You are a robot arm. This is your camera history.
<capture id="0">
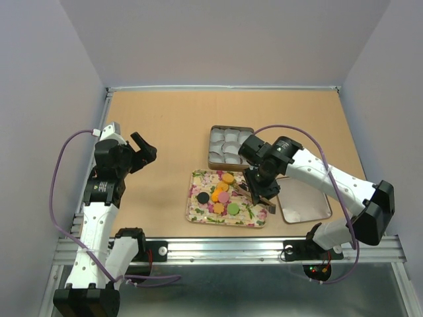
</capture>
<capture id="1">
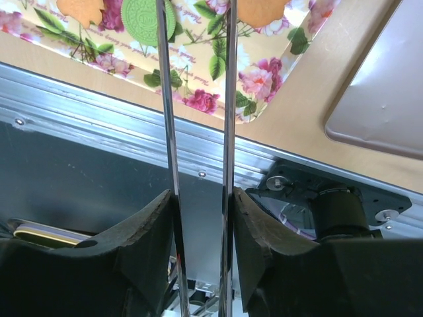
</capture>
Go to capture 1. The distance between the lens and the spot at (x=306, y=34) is 203mm.
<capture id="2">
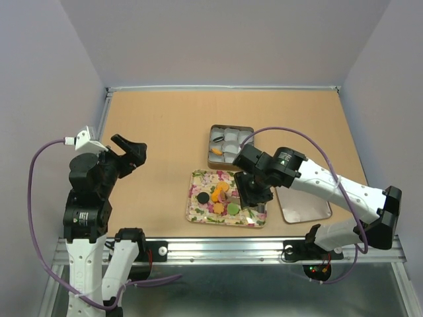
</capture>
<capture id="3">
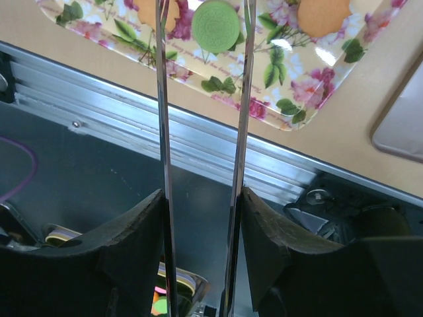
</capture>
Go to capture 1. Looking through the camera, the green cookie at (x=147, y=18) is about 208mm away.
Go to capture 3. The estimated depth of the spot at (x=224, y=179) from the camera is 356mm.
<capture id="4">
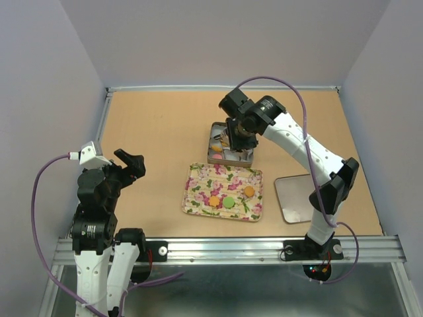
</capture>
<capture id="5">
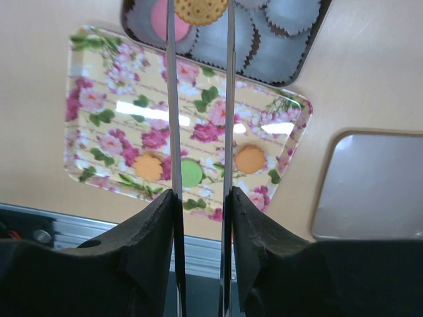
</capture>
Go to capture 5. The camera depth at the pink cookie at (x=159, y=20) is 268mm.
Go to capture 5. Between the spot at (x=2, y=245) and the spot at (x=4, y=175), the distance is 466mm.
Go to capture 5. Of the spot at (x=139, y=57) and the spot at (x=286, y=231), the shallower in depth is the spot at (x=286, y=231).
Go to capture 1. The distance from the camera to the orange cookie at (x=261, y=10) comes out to 188mm.
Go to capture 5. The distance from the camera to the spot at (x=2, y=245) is 34mm.
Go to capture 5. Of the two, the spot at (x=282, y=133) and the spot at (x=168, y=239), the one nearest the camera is the spot at (x=168, y=239).
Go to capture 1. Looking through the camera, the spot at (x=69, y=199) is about 433mm away.
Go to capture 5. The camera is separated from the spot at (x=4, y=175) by 397mm.
